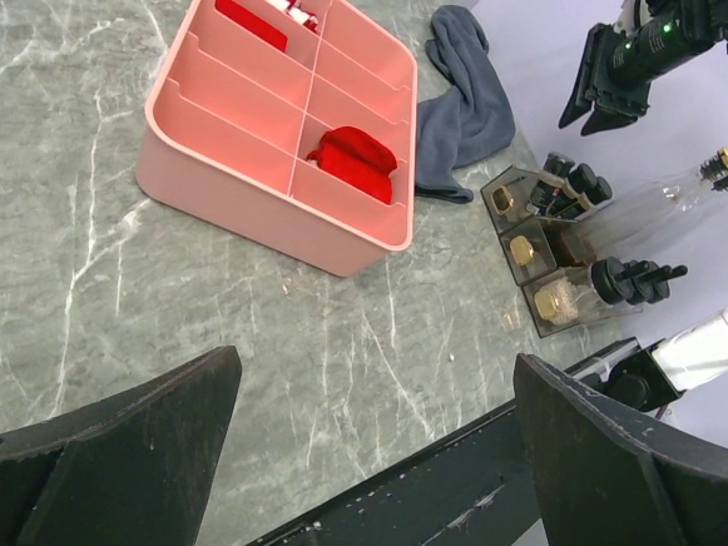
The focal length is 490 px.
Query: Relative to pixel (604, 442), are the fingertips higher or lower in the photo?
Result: Higher
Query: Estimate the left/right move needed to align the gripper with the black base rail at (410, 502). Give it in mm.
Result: Right: 18 millimeters
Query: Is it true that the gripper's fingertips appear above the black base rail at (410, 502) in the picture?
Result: Yes
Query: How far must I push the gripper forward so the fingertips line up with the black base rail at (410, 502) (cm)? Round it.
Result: Approx. 6 centimeters
